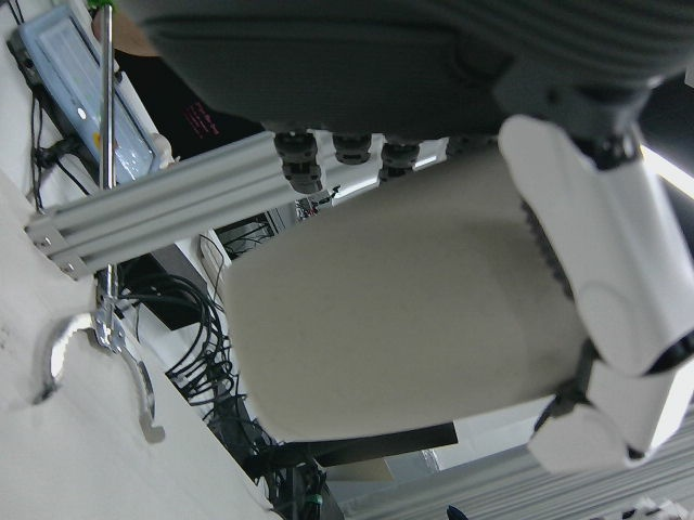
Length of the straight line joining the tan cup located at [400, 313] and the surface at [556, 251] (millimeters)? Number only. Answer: 36
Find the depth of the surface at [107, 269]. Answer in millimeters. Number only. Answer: 506
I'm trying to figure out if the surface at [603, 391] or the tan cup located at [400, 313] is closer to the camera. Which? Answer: surface at [603, 391]
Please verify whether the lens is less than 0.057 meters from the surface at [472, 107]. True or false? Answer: false
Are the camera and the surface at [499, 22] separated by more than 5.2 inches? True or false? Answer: false
